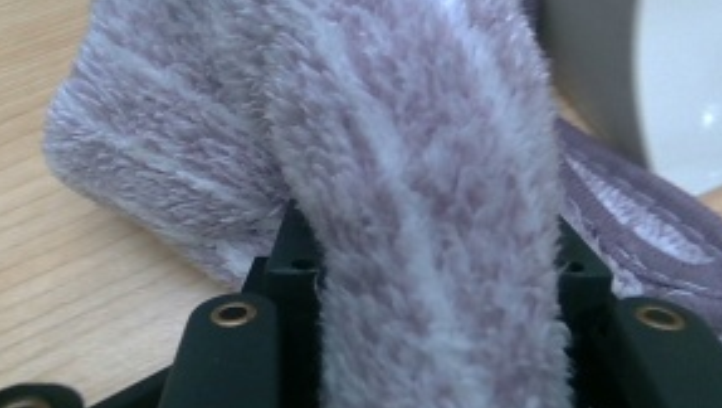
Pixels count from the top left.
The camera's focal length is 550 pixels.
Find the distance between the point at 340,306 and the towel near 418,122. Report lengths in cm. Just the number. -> 2.7
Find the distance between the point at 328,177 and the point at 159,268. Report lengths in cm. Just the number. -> 6.4
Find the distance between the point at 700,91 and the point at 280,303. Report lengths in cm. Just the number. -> 12.0
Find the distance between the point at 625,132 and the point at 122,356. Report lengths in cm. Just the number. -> 12.5
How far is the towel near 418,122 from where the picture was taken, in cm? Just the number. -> 7.5
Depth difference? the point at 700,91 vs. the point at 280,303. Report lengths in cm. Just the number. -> 5.7
